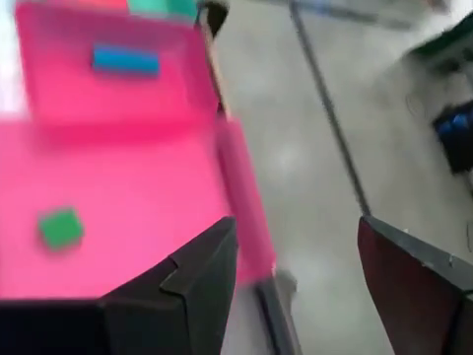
For alignment with the green block at pixel (61, 226), the direction of travel is left.
The along-axis distance from the fingertips to the green block at pixel (61, 226) works out to six inches.
